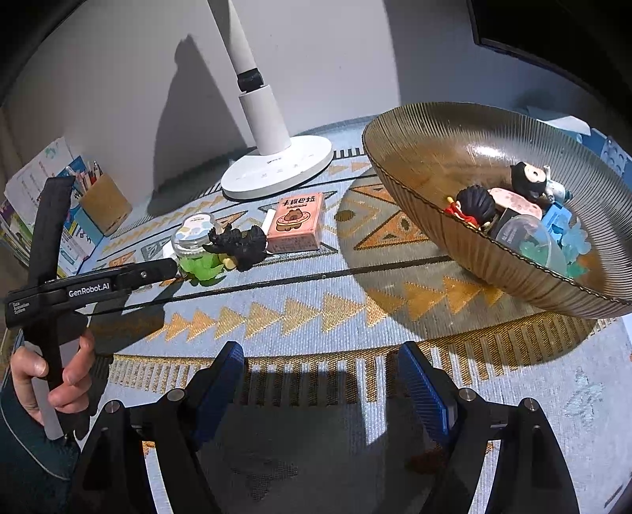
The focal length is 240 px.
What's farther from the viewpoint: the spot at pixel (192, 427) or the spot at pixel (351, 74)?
spot at pixel (351, 74)
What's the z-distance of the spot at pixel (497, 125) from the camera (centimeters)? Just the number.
17.9
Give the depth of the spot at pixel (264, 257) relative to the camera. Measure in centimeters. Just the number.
19.7
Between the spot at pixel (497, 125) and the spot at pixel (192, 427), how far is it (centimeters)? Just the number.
35.5
